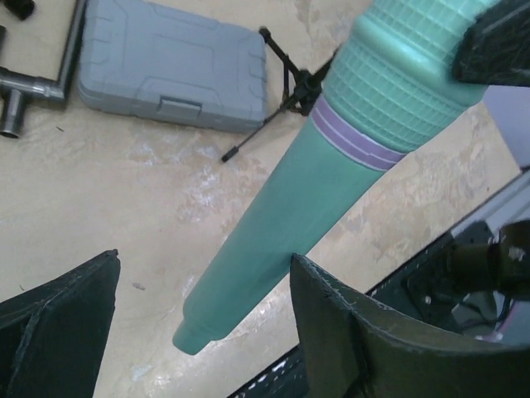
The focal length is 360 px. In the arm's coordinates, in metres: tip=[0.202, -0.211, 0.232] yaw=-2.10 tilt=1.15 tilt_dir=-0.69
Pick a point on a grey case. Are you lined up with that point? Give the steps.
Grey case: at (173, 64)
Spot straight below the gripper: (139, 285)
Offset right in the image ≈ 0.013 m
Offset up in the image ≈ 0.218 m
Image right, in the arm's axes = (cos(yaw), sin(yaw)) = (cos(-2.10), sin(-2.10)) = (-0.505, -0.863)
Image up, in the arm's axes = (-sin(yaw), cos(yaw)) = (0.863, -0.505)
Move = offset right × image right + offset up × image up = 0.013 × (-0.505, -0.863) + 0.218 × (0.863, -0.505) = (0.182, -0.121) m
New position = tip + move = (0.202, -0.211) + (0.182, -0.121) = (0.384, -0.332) m
Length of the move = √(0.182² + (-0.121)²) = 0.219 m
Lined up (within 0.02 m)? 0.219 ≥ 0.02, so no
